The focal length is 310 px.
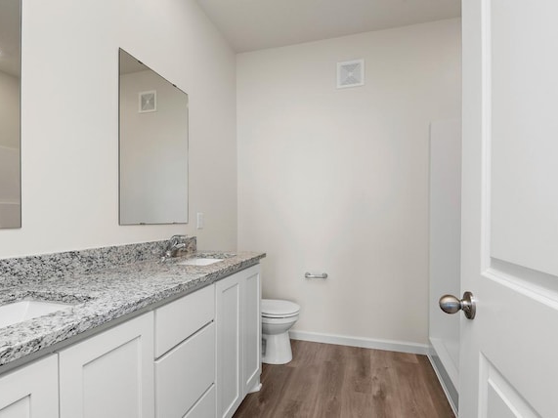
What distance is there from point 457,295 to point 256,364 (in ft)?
5.24

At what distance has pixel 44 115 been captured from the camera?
3.96 feet

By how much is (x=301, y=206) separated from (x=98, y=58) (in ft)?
6.04

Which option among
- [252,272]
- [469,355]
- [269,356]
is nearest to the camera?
[469,355]

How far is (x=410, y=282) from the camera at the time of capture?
255 cm

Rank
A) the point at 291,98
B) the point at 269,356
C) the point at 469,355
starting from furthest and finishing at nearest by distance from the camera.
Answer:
the point at 291,98, the point at 269,356, the point at 469,355

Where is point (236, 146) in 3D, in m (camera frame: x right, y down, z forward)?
(-0.40, -0.59, 2.98)

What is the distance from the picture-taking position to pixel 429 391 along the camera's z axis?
6.54 ft

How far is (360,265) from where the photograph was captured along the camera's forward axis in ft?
8.71

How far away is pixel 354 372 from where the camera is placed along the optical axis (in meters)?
2.21

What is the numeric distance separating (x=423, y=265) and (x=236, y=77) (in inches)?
93.7

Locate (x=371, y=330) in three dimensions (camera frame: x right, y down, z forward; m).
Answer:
(0.78, 1.02, 2.63)

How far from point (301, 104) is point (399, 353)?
7.40 feet

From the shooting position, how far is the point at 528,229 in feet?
1.68

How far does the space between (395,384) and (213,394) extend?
4.25ft

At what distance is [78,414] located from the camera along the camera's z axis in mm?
741

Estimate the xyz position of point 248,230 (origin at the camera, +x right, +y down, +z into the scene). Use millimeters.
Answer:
(-286, 207, 2942)

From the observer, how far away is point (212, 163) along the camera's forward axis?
2.51m

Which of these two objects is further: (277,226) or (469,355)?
(277,226)

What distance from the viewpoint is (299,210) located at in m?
2.81

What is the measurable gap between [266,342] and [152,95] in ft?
6.23
